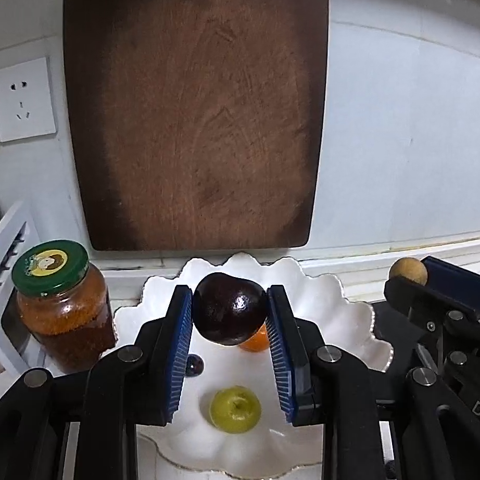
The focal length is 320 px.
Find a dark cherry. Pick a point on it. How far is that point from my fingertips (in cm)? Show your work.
Where the fingertips would meet: at (227, 295), depth ≈ 13.1 cm
Dark cherry: at (227, 305), depth ≈ 10.7 cm
Ahead = object depth - fingertip depth = 10.7 - 13.1 = -2.4 cm
Right of the fingertips ≈ 0.0 cm
Down from the fingertips ≈ -0.3 cm
Straight-line distance = √(ahead² + right² + down²) = √((-2.4)² + 0.0² + (-0.3)²) = 2.4 cm
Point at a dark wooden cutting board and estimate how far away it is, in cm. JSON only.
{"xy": [196, 35], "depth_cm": 26.7}
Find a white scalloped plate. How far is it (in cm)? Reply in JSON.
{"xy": [277, 446], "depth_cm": 23.5}
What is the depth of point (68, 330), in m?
0.258
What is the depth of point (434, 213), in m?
0.424
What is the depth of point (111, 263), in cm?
41.9
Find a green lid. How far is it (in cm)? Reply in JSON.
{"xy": [54, 266], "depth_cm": 26.7}
